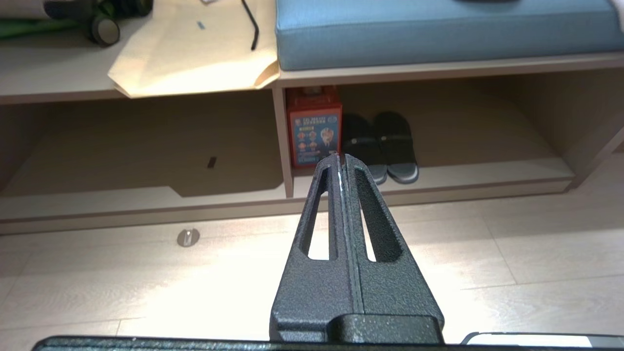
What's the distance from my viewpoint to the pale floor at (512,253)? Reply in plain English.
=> Its depth is about 0.806 metres.
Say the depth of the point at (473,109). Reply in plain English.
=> Its depth is about 1.044 metres.
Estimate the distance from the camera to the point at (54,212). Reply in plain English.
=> 0.831 metres.
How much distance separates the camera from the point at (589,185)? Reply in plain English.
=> I'd say 0.933 metres.
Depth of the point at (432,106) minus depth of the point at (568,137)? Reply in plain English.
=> 0.181 metres.
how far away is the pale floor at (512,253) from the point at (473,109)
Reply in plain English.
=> roughly 0.484 metres
